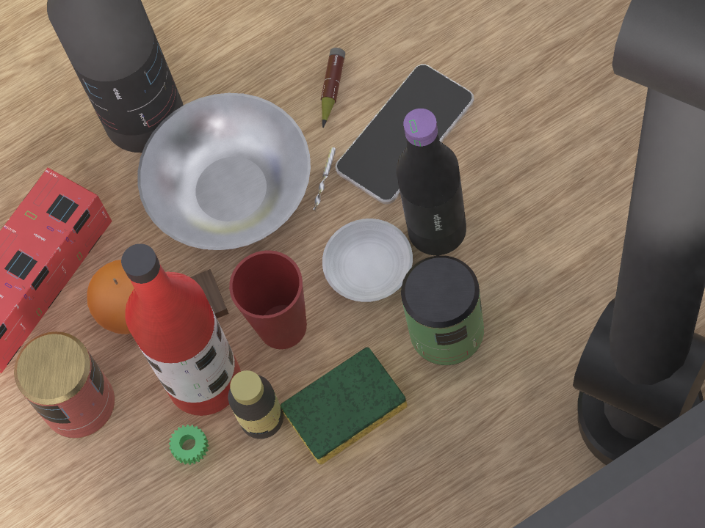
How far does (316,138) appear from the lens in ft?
6.277

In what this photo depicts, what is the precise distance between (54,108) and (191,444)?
419 mm

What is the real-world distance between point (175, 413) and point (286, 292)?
0.534ft

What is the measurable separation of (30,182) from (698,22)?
95.9cm

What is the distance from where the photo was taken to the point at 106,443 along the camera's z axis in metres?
1.802

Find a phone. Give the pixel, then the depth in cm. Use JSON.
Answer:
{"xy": [388, 134], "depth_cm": 189.6}

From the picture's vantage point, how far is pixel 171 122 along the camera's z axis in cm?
189.1

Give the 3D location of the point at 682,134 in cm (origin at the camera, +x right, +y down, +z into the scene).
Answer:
(22.5, -8.8, 124.0)

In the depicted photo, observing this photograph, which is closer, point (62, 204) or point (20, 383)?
point (20, 383)

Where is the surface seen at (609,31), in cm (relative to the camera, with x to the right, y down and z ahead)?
(27.3, -24.6, 192.5)

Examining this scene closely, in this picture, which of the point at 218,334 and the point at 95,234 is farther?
the point at 95,234

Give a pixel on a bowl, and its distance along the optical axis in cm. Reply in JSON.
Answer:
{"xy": [224, 171], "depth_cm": 190.5}

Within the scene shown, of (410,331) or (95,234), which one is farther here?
(95,234)

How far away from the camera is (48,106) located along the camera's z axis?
6.446 feet

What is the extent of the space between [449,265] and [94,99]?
0.410 metres

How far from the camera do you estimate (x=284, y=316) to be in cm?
172.7

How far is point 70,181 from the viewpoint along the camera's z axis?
1851mm

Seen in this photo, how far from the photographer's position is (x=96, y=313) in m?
1.804

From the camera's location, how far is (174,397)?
1774mm
